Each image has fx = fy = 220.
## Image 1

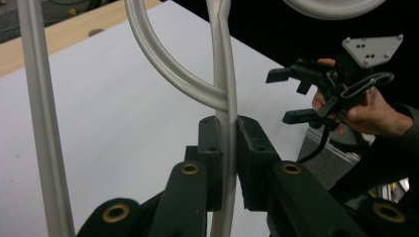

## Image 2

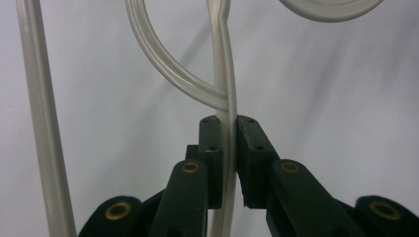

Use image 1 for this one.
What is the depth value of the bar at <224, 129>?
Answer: Roughly 91mm.
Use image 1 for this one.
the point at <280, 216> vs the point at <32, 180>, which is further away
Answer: The point at <32, 180> is further away.
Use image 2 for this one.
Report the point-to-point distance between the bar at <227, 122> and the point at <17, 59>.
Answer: Around 210mm.
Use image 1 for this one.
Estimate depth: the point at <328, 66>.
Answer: Maybe 346mm.
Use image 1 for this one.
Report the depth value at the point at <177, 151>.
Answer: Depth: 374mm.
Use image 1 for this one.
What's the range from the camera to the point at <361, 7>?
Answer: The depth is 102mm.
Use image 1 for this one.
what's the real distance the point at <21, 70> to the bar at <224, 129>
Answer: approx 449mm
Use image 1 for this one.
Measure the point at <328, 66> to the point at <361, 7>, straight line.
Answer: Straight line: 271mm.
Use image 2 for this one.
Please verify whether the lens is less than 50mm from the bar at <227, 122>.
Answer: no
